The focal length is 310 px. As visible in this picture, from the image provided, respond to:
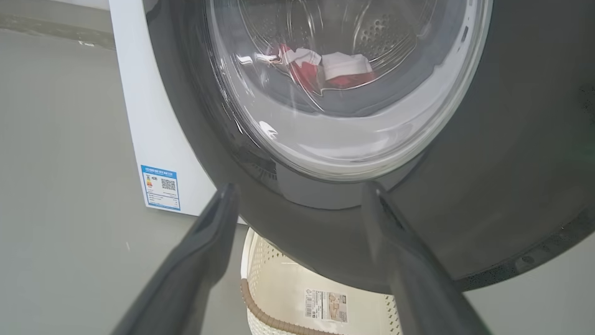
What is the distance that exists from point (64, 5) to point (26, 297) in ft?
3.902

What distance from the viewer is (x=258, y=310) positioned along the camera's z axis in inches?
16.29

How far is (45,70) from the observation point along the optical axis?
39.58 inches

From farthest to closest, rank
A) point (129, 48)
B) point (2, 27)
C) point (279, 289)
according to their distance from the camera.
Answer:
1. point (2, 27)
2. point (279, 289)
3. point (129, 48)

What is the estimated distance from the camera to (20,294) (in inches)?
20.09

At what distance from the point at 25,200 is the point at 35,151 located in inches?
6.66

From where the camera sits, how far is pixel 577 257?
0.766 m

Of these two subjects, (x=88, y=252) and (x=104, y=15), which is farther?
(x=104, y=15)

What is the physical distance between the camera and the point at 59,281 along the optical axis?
54.1cm

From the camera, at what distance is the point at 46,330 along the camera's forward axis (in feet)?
1.580

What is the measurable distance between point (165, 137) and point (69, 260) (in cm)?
30.0

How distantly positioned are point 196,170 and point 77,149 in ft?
1.427

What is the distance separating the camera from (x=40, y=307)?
19.79 inches

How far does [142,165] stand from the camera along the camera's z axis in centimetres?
57.7

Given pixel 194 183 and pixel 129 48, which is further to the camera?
pixel 194 183

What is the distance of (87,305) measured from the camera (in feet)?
1.708

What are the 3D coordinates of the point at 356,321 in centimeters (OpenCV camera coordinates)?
(10.4, 27.4, 56.2)

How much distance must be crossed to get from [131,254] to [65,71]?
2.695ft

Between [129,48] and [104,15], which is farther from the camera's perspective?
[104,15]

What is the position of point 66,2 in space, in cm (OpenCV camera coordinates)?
(-92.3, -65.8, 113.3)

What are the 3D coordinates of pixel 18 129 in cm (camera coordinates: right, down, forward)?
(-74.6, -9.9, 78.6)

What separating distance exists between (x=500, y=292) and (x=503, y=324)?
0.246ft

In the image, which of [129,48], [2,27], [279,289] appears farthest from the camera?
[2,27]
